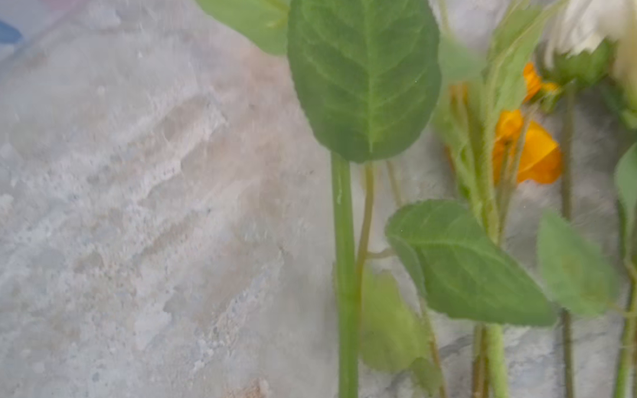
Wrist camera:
the spot at pixel (331, 335) distance from lens (inches) = 7
3D distance between the spot at pixel (574, 51) and the spot at pixel (250, 242) (inches) = 9
the spot at pixel (598, 262) depth (inches) = 7
